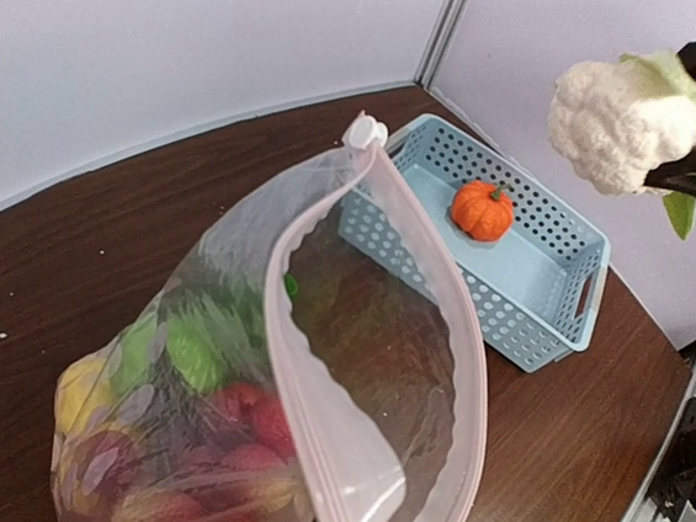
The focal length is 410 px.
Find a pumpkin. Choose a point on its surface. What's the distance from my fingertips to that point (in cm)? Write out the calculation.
Where the fingertips would meet: at (347, 503), depth ≈ 9.3 cm
Pumpkin: at (482, 211), depth ≈ 47.0 cm
Ahead = object depth - fingertip depth = 47.0 - 9.3 = 37.7 cm
Right of the fingertips ≈ 16.5 cm
Down from the fingertips ≈ -14.5 cm
Straight-line distance = sqrt(ahead^2 + right^2 + down^2) = sqrt(37.7^2 + 16.5^2 + (-14.5)^2) = 43.6 cm
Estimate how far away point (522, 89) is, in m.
0.606
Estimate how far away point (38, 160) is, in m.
0.401
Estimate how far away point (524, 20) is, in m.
0.541
